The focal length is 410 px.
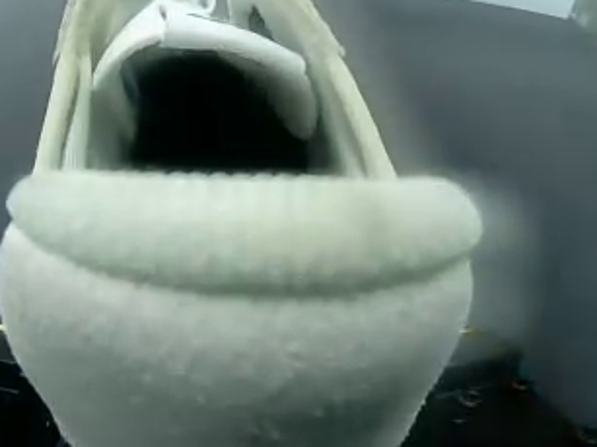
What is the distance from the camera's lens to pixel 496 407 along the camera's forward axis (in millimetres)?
67

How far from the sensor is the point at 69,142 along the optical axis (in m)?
0.068

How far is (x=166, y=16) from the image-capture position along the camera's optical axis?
8.3cm

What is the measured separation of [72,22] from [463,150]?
0.194m

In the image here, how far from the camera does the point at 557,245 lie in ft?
0.575

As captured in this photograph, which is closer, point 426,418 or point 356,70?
point 426,418

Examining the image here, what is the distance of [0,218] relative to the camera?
151 mm

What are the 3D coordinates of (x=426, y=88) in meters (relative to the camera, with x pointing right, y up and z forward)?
(0.082, 0.081, 0.238)

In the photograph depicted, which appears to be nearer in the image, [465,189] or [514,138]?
[465,189]

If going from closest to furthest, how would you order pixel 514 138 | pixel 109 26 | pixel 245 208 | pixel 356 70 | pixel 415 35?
pixel 245 208
pixel 109 26
pixel 514 138
pixel 356 70
pixel 415 35

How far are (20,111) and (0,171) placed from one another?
1.94 inches

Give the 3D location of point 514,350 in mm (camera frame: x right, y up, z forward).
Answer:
(46, -28, 75)

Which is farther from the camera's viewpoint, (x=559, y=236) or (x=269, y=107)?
(x=559, y=236)

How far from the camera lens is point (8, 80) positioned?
208 mm

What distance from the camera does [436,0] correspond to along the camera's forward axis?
33.0 centimetres

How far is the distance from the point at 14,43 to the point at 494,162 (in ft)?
1.118

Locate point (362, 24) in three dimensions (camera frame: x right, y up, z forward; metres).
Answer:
(0.053, 0.147, 0.282)

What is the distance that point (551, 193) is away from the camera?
19.6cm

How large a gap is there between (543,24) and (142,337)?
46.7 cm

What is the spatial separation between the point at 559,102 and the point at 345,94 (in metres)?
0.255

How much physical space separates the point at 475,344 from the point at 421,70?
0.705ft

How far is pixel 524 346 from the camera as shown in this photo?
0.144 m

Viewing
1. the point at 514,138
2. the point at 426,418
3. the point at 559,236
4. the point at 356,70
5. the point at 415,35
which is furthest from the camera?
the point at 415,35
